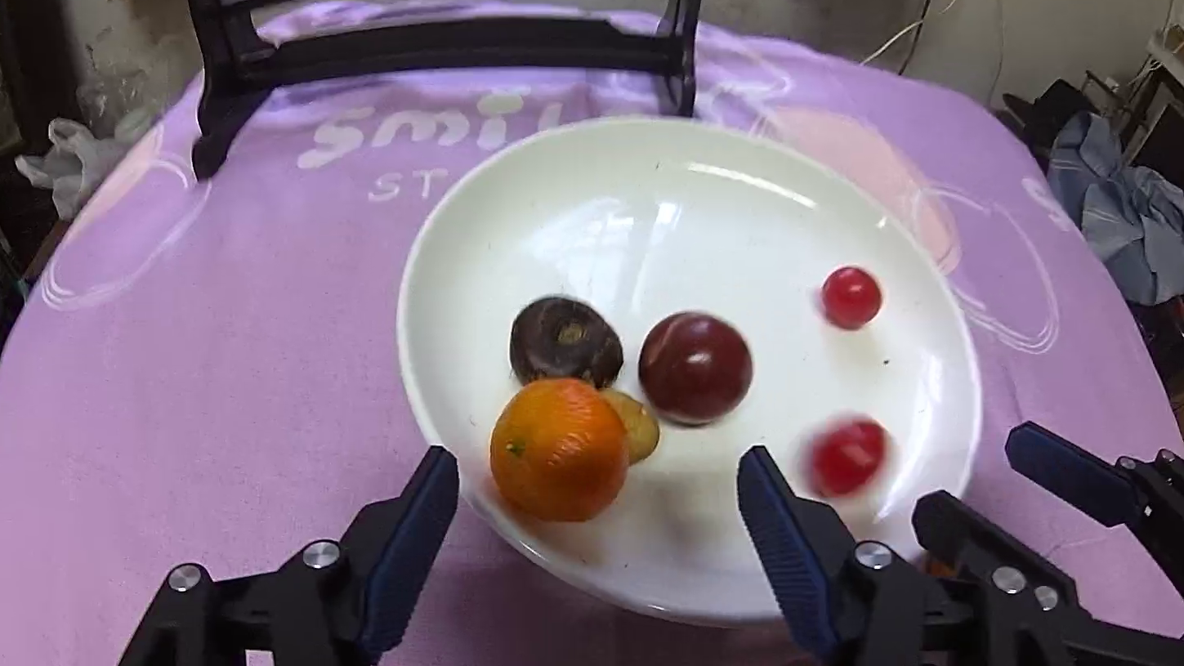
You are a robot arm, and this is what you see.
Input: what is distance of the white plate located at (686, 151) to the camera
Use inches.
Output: 10.5 inches
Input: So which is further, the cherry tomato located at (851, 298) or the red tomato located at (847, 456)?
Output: The cherry tomato
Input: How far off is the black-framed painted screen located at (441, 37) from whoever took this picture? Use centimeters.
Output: 29.1 centimeters
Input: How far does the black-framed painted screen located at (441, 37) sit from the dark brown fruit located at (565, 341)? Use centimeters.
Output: 25.3 centimeters
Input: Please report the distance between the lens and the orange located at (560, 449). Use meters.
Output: 0.132 meters
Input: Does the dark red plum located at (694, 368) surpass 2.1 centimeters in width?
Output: Yes
